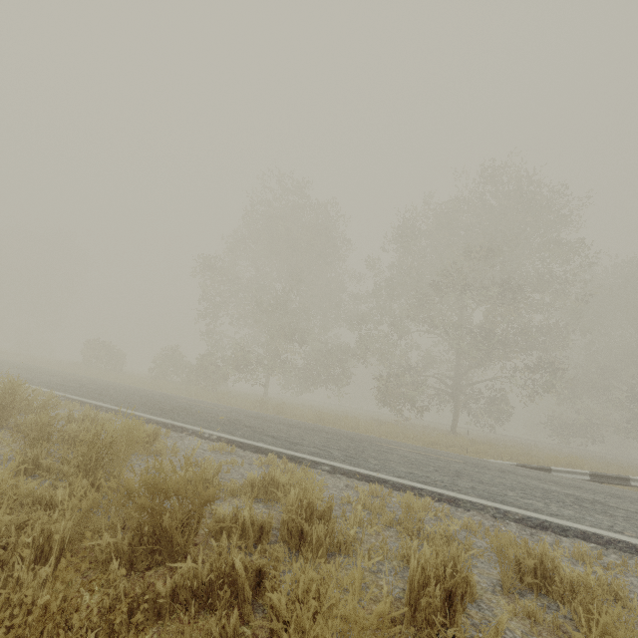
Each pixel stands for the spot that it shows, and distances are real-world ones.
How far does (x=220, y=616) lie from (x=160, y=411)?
7498 millimetres

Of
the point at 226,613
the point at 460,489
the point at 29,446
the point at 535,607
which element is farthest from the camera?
the point at 460,489

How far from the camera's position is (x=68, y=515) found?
2041mm

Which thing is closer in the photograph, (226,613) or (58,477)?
(226,613)

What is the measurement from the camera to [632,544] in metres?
4.02

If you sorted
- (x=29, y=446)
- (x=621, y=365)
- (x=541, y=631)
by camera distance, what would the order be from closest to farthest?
(x=541, y=631)
(x=29, y=446)
(x=621, y=365)

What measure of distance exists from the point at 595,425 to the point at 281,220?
2904 centimetres

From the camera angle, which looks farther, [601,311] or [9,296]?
[9,296]

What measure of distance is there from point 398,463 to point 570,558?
126 inches

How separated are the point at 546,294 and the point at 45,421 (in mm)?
25241

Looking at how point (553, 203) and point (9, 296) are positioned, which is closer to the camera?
point (553, 203)

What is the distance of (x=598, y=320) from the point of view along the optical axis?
2797 centimetres

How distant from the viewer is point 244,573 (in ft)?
6.03

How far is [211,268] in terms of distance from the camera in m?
23.7

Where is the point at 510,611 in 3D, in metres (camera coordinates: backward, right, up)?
(-2.30, 1.38, -2.11)

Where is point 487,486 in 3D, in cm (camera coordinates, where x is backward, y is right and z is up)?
(-567, 300, -299)

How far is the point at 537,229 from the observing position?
752 inches

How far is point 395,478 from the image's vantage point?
17.5 ft

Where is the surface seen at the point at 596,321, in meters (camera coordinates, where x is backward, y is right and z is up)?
(-25.86, 22.51, -0.20)

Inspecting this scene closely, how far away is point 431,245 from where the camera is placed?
24.0 metres

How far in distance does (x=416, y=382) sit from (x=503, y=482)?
16541 millimetres
